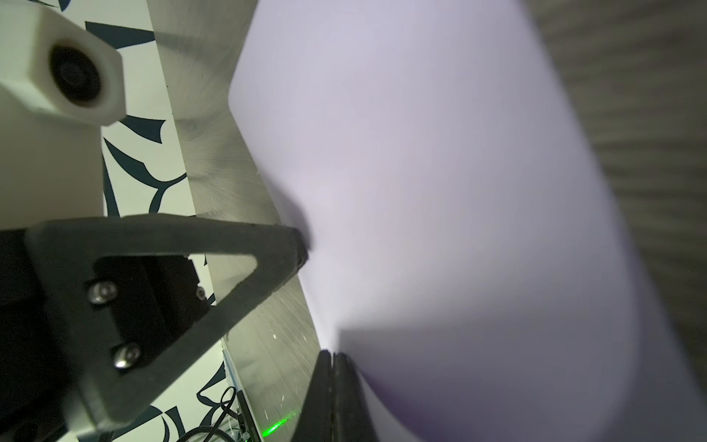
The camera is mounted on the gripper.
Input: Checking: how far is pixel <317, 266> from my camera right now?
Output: 102 millimeters
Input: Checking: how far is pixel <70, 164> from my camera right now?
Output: 93 millimeters
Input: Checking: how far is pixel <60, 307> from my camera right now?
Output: 73 millimeters
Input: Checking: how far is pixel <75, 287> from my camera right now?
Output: 75 millimeters
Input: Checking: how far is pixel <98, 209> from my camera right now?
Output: 104 millimeters
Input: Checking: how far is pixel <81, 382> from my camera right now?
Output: 76 millimeters
